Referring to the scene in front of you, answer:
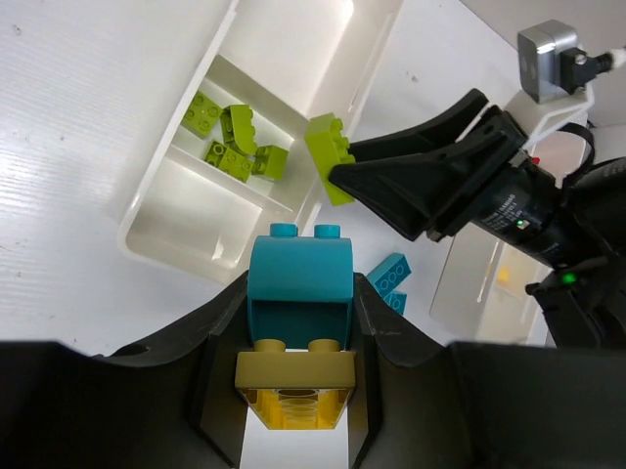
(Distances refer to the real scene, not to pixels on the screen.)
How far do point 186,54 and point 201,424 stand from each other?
14.56 inches

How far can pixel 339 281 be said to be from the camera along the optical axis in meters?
0.116

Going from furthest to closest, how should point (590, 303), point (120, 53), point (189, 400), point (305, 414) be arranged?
point (120, 53) → point (590, 303) → point (305, 414) → point (189, 400)

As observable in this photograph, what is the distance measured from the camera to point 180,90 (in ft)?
1.183

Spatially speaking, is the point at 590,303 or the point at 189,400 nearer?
the point at 189,400

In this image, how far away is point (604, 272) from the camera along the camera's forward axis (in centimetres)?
27.5

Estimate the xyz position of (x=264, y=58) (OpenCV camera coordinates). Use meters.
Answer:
(-0.051, -0.190, 0.402)

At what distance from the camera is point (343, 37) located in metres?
0.450

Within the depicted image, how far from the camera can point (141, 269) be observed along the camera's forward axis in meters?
0.359

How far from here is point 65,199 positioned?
32.0 cm

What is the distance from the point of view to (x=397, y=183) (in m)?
0.278

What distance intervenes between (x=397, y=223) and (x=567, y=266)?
14.3 cm

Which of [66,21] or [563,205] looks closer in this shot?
[563,205]

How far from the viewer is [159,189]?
1.175 ft

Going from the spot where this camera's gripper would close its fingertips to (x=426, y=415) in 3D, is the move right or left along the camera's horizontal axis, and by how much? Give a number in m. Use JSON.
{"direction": "right", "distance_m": 0.019}

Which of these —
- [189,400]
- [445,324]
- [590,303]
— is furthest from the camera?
[445,324]

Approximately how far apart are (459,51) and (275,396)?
609 mm

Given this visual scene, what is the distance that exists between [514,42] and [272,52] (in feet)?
1.481

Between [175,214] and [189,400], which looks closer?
[189,400]

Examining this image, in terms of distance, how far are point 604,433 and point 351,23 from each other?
503 millimetres

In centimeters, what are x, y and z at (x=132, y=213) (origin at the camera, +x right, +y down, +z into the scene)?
(-12.6, -1.7, 26.8)

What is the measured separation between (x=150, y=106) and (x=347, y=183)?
0.664 feet

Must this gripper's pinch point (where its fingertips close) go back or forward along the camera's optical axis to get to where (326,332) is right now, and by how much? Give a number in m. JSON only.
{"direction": "back", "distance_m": 0.027}

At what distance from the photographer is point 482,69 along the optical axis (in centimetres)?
60.6

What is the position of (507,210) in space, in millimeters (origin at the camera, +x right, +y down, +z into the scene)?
(141, -20, 277)

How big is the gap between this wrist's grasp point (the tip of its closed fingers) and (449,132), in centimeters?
21.0

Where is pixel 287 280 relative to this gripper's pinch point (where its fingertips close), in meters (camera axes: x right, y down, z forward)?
(-0.002, -0.004, -0.033)
